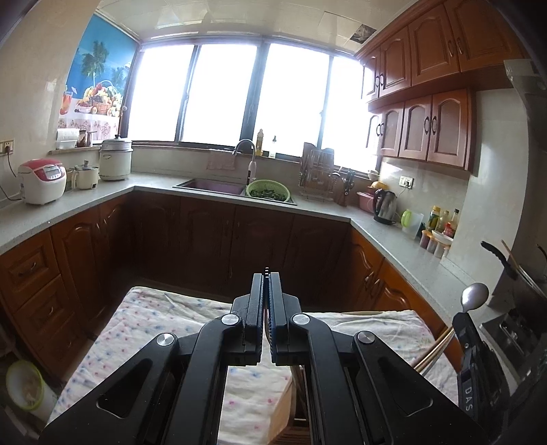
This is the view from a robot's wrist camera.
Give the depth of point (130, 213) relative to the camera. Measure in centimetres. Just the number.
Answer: 121.2
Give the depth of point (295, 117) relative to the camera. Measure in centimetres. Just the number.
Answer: 174.8
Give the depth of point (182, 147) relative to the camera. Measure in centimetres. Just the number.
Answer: 166.6
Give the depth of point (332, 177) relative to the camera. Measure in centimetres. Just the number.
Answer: 154.8
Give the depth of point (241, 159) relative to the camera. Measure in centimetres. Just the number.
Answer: 166.5
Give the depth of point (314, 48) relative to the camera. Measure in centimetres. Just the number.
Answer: 146.1
